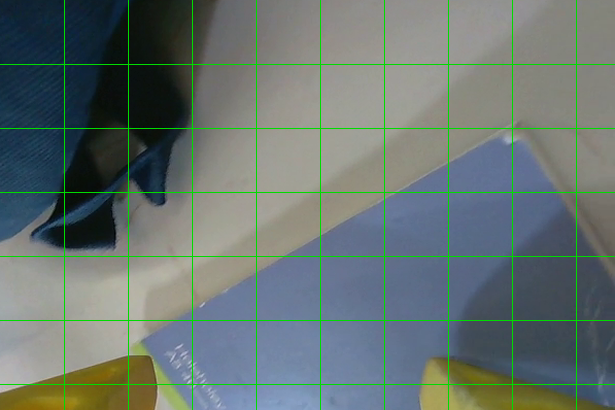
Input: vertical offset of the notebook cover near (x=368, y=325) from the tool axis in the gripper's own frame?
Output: up by 0.005 m
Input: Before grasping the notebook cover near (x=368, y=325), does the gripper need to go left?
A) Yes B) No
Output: B
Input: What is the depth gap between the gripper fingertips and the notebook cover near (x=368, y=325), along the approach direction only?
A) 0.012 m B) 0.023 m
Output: A
